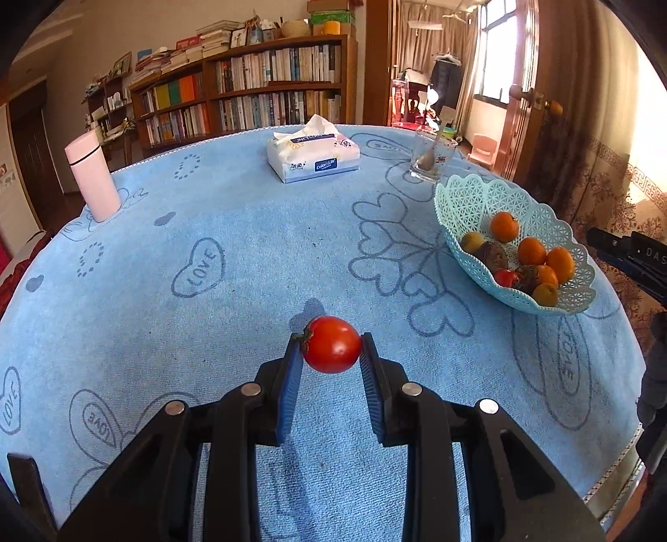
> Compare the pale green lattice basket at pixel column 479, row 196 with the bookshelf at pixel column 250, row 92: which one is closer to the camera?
The pale green lattice basket.
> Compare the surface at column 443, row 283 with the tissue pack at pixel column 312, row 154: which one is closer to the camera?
The surface at column 443, row 283.
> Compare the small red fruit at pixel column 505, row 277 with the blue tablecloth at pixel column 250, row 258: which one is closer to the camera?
The small red fruit.
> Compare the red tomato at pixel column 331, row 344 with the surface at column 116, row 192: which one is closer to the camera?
The red tomato at pixel column 331, row 344.
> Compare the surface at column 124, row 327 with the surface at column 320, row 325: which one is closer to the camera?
The surface at column 320, row 325.
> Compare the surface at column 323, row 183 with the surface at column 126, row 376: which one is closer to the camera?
The surface at column 126, row 376.
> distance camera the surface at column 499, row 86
About 85.2 inches.
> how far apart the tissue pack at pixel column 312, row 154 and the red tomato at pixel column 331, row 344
The distance is about 12.1 inches.
